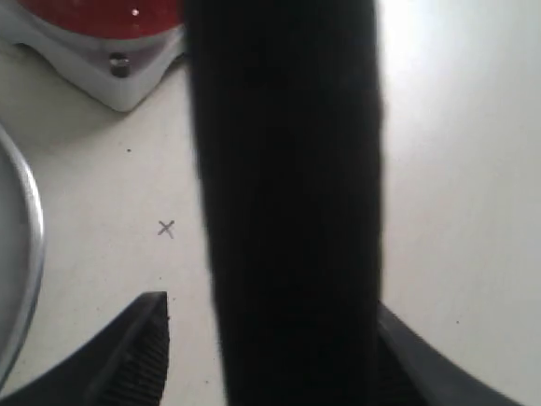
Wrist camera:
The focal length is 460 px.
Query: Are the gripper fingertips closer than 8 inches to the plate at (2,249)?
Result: yep
